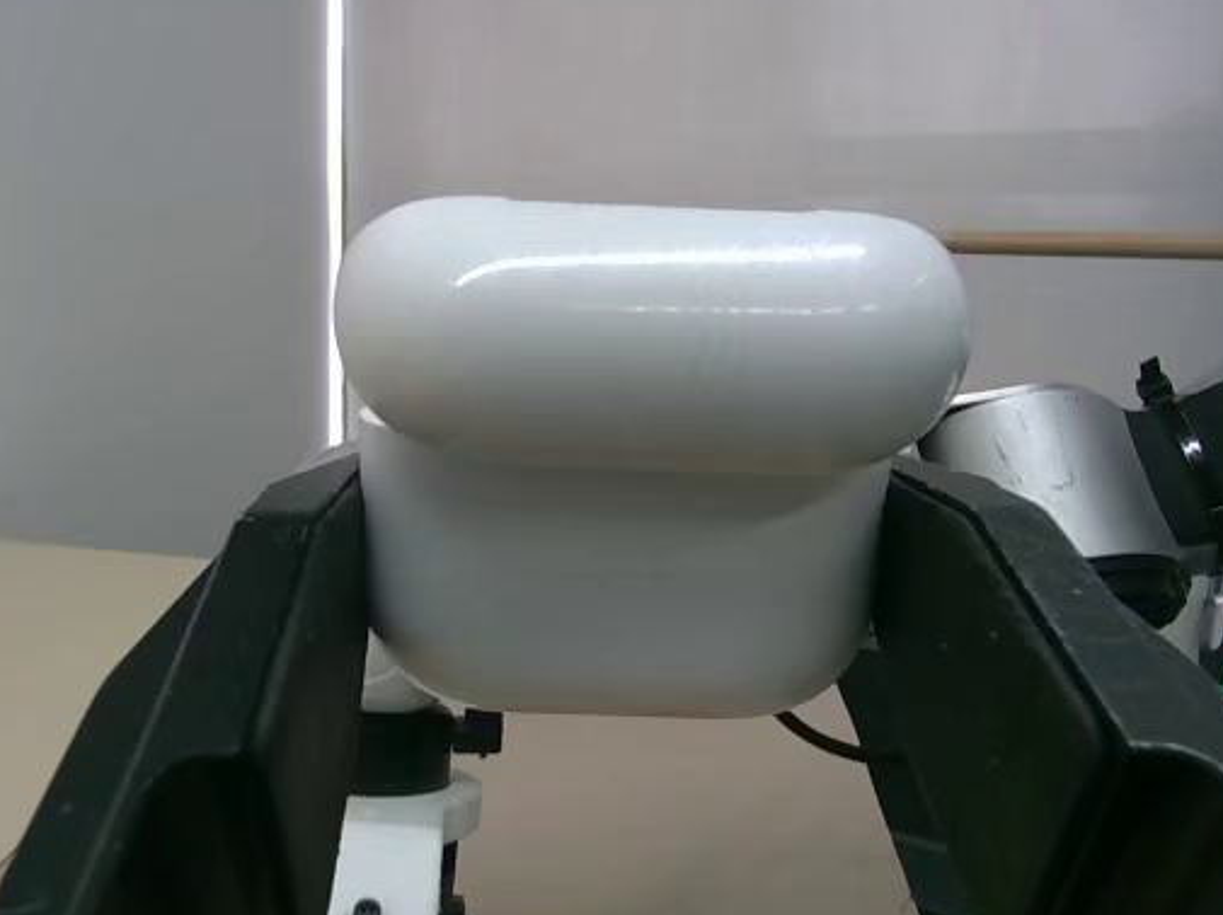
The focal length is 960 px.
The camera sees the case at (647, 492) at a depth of 3in.
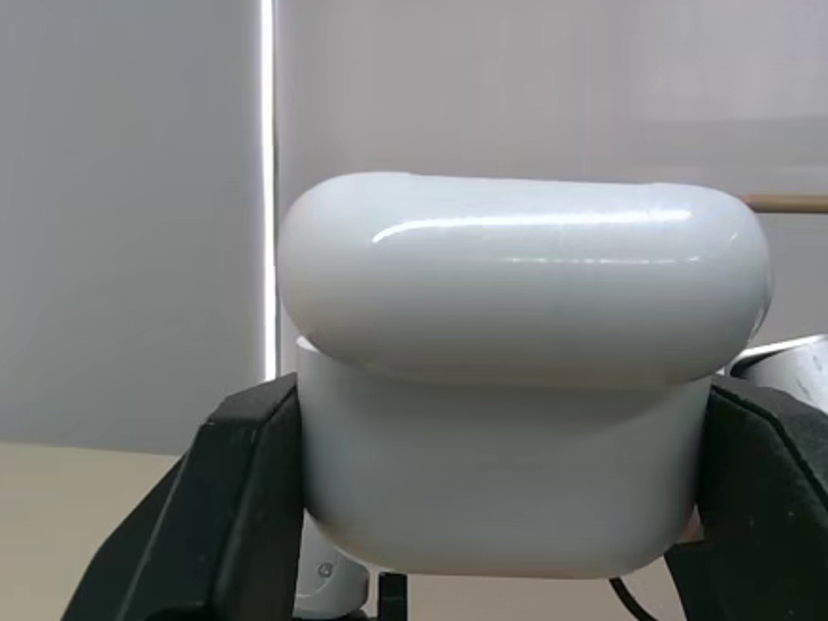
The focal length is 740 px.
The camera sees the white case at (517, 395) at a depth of 3in.
